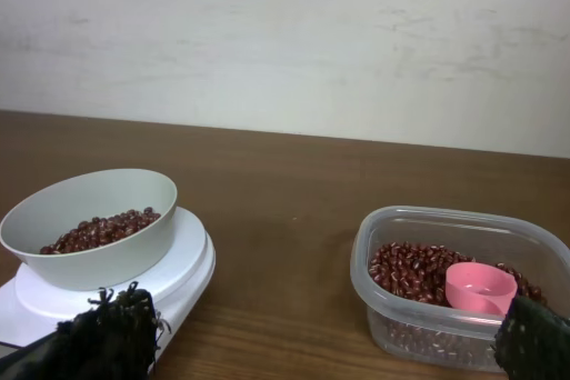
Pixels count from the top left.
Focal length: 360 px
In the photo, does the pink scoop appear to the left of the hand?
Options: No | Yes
No
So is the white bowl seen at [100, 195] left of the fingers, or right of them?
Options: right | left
left
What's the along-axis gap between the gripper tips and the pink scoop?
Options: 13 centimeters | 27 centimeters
13 centimeters
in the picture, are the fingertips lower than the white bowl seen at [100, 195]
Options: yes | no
yes
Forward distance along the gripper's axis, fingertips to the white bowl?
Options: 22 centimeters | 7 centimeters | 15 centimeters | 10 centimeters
22 centimeters
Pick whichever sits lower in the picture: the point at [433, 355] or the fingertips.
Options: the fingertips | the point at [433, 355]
the point at [433, 355]
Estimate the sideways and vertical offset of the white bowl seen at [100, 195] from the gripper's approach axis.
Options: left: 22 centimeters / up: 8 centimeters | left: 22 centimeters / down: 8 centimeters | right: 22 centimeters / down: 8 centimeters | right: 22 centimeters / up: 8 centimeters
left: 22 centimeters / down: 8 centimeters
